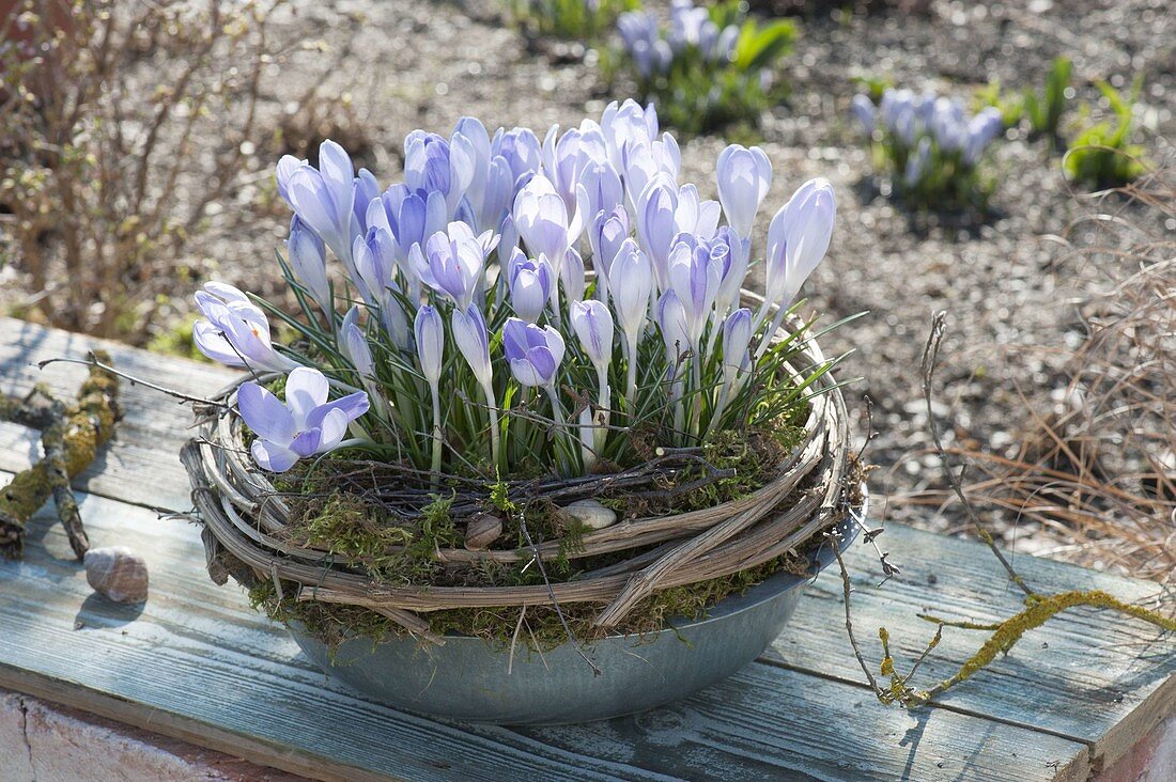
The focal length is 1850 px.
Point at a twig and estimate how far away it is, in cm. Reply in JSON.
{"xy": [941, 451], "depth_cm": 105.0}
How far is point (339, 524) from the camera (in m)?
0.89
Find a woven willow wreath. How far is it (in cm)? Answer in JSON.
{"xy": [614, 585], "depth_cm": 89.5}
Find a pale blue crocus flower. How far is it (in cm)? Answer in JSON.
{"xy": [795, 248], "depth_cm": 90.5}
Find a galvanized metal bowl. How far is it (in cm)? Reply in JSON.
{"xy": [562, 670], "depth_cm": 93.4}
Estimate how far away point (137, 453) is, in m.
1.28
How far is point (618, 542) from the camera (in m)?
0.90
